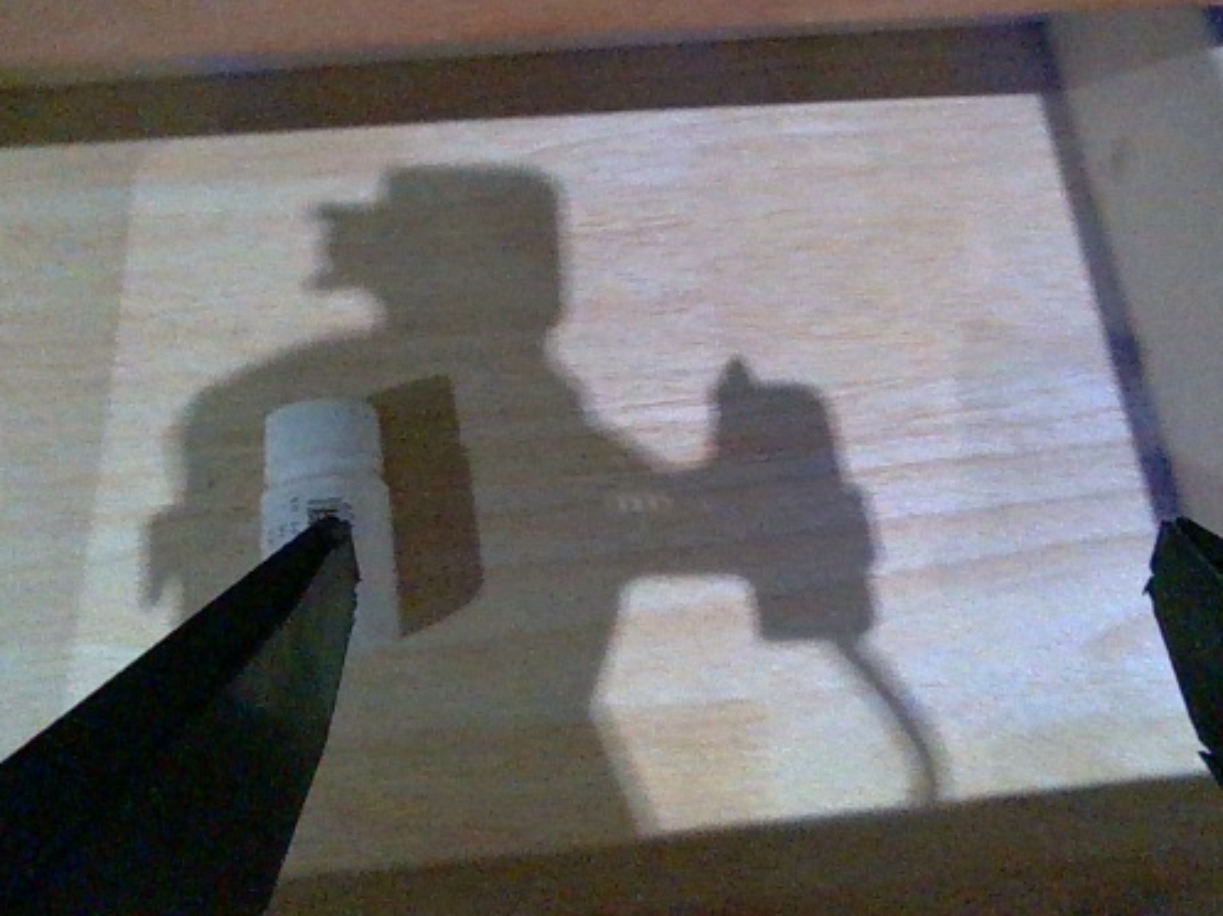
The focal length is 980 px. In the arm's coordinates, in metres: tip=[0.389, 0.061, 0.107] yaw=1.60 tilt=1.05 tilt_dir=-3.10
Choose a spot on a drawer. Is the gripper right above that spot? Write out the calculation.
Drawer: at (828, 350)
Where the gripper would land: (708, 747)
Offset right in the image ≈ 0.034 m
Offset up in the image ≈ 0.099 m
Image right, in the arm's axes = (cos(yaw), sin(yaw)) = (cos(1.60), sin(1.60)) = (-0.029, 1.000)
Image up, in the arm's axes = (-sin(yaw), cos(yaw)) = (-1.000, -0.029)
Move = offset right * image right + offset up * image up = 0.034 * (-0.029, 1.000) + 0.099 * (-1.000, -0.029) = (-0.100, 0.031) m
Goal = tip + move = (0.389, 0.061) + (-0.100, 0.031) = (0.289, 0.092) m
Distance to move = sqrt((-0.100)^2 + 0.031^2) = 0.105 m
Lined up (within 0.02 m)? 0.105 >= 0.02, so no
